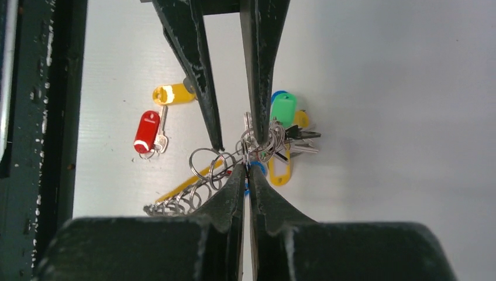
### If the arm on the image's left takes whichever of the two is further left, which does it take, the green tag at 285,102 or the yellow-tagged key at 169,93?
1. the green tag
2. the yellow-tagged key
2.

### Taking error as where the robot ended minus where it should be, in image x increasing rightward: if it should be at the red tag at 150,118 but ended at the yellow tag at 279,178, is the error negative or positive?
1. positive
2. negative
1.

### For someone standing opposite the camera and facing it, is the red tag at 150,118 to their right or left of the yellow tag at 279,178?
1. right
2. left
1.

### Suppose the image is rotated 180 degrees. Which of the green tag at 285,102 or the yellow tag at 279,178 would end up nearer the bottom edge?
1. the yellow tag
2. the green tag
2.

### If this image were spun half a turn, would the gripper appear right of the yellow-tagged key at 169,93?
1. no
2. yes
1.

